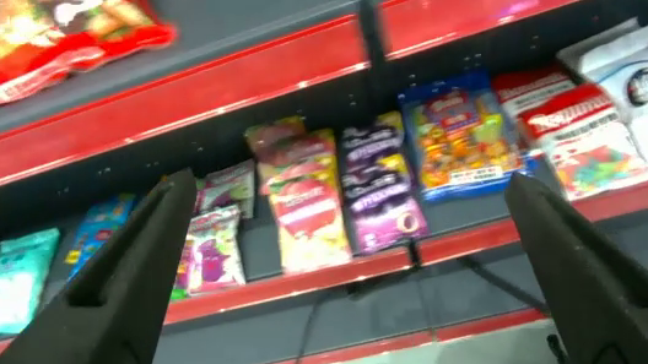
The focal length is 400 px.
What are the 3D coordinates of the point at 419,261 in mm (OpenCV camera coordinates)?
(151, 127, 634)

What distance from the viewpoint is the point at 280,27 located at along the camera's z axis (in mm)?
302

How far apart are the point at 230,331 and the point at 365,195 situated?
56.8 cm

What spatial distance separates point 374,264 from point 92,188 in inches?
23.51

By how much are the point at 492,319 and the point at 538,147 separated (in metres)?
0.44

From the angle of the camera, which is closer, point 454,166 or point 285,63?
point 285,63

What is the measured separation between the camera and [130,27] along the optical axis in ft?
1.09

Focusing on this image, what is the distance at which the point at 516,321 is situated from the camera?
0.88 meters

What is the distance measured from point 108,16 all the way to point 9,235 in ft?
2.45

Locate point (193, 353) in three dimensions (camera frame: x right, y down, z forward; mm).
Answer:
(-326, 431, 989)

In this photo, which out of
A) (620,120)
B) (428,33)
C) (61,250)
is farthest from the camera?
(61,250)

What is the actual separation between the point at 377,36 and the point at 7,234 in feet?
2.99

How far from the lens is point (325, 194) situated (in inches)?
26.36

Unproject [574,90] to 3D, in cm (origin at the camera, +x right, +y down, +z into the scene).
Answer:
(39.6, -14.5, 64.5)

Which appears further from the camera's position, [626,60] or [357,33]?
[626,60]

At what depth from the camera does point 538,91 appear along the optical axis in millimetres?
681

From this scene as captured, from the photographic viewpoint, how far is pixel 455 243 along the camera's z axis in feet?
2.03

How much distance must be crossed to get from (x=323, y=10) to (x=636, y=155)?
0.55 metres

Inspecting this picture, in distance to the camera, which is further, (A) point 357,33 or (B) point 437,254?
(B) point 437,254

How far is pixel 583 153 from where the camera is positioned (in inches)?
23.74

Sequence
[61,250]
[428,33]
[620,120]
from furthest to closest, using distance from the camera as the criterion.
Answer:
[61,250] → [620,120] → [428,33]

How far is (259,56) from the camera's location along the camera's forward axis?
0.30 m

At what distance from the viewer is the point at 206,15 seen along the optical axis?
1.136ft
